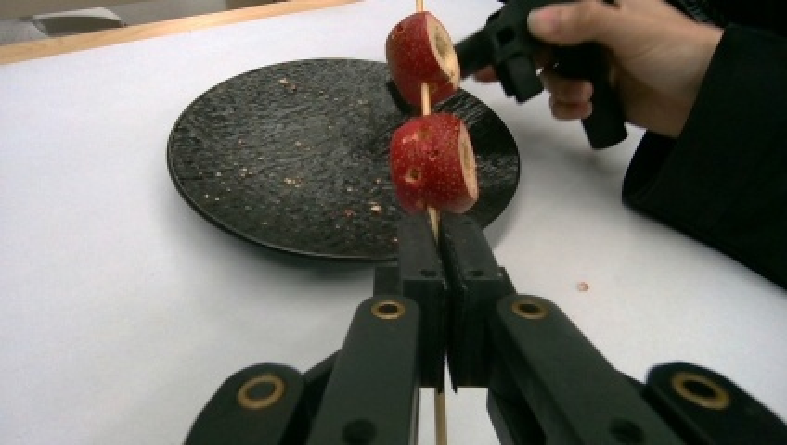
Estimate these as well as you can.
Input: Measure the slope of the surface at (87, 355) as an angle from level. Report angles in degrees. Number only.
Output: 0
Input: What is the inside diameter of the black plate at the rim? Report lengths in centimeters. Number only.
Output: 19
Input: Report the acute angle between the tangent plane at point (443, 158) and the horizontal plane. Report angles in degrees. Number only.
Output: 43
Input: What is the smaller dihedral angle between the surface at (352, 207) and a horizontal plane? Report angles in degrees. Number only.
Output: 6
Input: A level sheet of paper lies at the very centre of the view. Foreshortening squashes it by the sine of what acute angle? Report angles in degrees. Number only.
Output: 45
